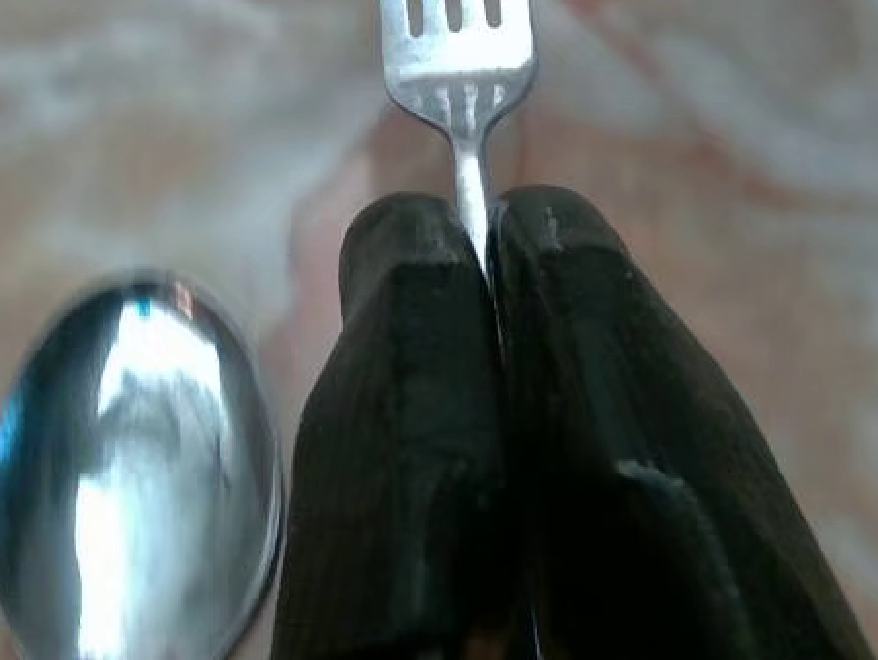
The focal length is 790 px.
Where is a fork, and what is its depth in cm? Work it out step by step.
Location: (459, 77)
Edges: (382, 48), (532, 35)
Apparent size = √((532 - 382)² + (48 - 35)²) = 151 px
True size ≈ 2.5 cm
Depth = focal length × true size / apparent size = 790 × 2.5 / 151 = 13.1 cm
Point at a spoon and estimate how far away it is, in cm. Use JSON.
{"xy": [133, 471], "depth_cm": 10.6}
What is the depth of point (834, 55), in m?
0.184
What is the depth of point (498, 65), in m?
0.129
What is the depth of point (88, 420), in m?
0.109
